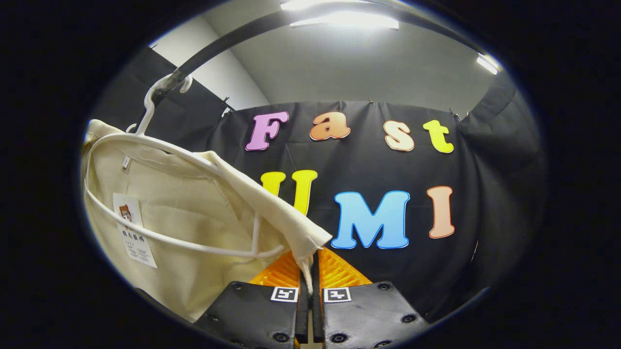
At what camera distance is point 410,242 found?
1.695 ft

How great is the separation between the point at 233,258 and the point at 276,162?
0.68 m

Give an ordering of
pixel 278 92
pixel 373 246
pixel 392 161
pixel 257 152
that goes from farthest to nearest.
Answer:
pixel 278 92, pixel 257 152, pixel 392 161, pixel 373 246

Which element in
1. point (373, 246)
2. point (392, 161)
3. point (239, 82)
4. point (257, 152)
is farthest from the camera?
point (239, 82)

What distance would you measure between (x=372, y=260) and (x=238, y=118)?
1.31 metres

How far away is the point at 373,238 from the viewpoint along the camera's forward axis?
0.56m

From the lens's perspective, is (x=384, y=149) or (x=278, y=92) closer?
(x=384, y=149)

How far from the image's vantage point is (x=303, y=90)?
211.9cm

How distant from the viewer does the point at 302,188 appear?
0.71m

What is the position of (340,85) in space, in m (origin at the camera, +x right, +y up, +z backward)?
(0.421, 1.583, -1.906)

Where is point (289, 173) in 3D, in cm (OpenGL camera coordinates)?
(-11.0, 2.4, -75.6)

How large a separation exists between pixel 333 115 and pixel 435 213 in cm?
83.3

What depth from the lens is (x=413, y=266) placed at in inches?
18.31

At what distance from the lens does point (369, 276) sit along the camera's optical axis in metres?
0.49

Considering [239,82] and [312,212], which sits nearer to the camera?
[312,212]

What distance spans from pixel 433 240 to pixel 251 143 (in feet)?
3.81

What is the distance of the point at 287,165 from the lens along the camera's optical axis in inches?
30.60

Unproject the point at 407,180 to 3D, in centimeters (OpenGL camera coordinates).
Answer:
(45.1, -1.1, -63.3)

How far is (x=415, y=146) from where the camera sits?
691 mm

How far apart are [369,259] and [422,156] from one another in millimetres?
632

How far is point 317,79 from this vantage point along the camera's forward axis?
6.121 ft

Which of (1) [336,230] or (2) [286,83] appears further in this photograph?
(2) [286,83]

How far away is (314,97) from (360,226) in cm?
240.6
